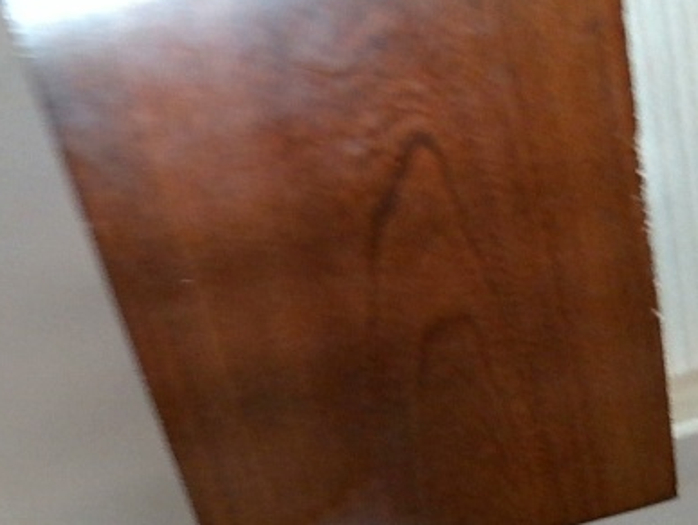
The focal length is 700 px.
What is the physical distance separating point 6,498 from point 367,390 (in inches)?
15.59

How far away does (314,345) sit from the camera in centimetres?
34.1

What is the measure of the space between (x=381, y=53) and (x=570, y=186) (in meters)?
0.108

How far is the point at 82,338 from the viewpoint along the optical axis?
1.764 feet

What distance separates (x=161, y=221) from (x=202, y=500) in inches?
5.91

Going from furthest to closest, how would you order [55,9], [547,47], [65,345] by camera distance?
[65,345]
[547,47]
[55,9]

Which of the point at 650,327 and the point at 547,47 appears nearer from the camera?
the point at 547,47

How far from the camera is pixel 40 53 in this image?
292 mm

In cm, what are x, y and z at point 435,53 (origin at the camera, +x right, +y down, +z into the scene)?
(3.7, -9.0, 31.3)

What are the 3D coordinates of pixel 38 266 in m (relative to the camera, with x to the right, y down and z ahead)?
(-0.239, 0.002, 0.519)

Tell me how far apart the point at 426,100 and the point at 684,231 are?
0.705 feet

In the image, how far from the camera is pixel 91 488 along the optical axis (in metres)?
0.571

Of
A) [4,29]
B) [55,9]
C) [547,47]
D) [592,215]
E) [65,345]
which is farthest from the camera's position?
[65,345]

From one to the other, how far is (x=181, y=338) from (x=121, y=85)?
119 mm

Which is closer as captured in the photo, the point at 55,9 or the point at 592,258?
the point at 55,9

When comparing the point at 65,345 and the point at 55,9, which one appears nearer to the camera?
the point at 55,9

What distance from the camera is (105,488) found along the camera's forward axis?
573 mm

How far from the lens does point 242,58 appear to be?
30.3 cm

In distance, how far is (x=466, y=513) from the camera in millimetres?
378

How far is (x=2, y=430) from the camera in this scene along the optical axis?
54.8 cm

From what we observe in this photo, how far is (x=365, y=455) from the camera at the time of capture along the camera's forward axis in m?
0.361

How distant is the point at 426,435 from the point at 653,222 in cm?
19.6

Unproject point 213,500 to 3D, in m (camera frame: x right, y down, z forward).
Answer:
(-0.071, 0.125, 0.357)
